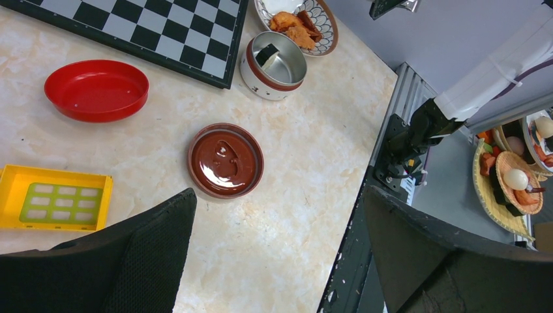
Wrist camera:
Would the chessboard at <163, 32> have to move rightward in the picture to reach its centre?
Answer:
yes
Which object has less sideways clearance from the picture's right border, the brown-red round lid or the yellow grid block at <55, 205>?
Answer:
the brown-red round lid
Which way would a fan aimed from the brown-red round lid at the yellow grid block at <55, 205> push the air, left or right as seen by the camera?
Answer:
left
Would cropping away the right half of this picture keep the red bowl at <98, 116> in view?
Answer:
yes
